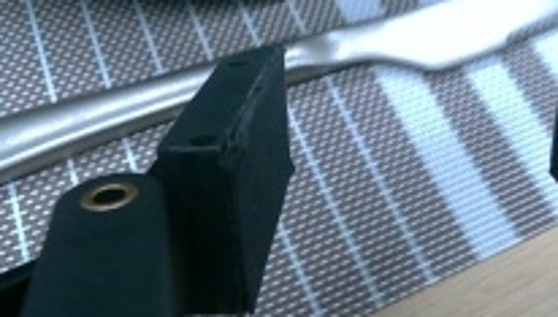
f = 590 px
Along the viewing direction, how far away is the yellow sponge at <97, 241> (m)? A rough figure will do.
not found
What is the Euclidean distance between the knife at <329, 52> and the surface at <540, 215> (m)? A rough figure will do.
0.06 metres
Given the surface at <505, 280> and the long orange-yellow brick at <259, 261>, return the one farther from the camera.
can't see any long orange-yellow brick
